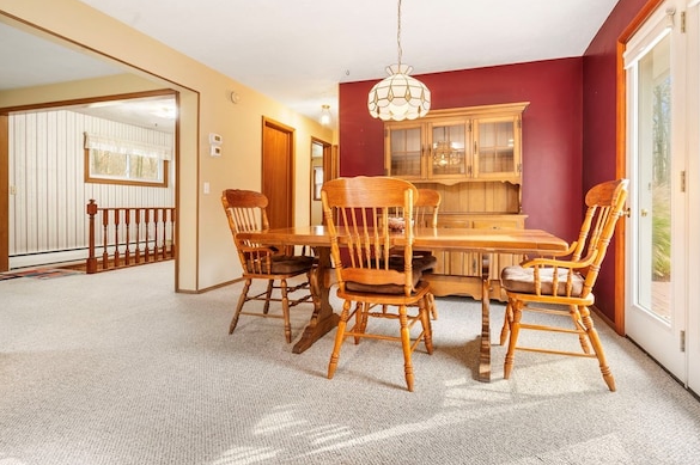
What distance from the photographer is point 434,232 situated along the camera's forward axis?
2.29m

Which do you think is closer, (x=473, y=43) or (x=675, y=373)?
(x=675, y=373)

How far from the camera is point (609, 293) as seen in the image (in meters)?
2.83

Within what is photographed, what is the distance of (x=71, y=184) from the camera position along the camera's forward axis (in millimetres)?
6392

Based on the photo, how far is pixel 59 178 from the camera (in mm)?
6202

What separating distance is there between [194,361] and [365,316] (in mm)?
983

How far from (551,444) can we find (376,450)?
2.01ft

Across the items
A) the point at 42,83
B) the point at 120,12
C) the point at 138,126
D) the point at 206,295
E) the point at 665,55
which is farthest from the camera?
the point at 138,126

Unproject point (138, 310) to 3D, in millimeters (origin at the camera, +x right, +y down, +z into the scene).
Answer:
(-1768, 651, 3264)

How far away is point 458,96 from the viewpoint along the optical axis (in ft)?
13.3

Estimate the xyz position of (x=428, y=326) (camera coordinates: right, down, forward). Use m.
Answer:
(0.45, 0.54, 2.19)

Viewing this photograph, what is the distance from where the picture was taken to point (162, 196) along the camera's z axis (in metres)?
8.08

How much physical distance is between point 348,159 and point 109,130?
493 centimetres

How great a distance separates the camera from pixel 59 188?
6.21 m

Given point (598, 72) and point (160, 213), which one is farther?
point (160, 213)

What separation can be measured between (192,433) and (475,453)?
1.01 meters

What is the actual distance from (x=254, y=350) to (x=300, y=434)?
37.9 inches

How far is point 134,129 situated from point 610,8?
7.53m

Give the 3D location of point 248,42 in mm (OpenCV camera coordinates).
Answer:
(-914, -1717, 3501)

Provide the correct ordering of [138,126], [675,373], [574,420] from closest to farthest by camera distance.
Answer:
1. [574,420]
2. [675,373]
3. [138,126]

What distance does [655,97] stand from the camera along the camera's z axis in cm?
231

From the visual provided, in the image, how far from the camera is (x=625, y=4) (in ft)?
8.45

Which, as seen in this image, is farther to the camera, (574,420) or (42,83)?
(42,83)
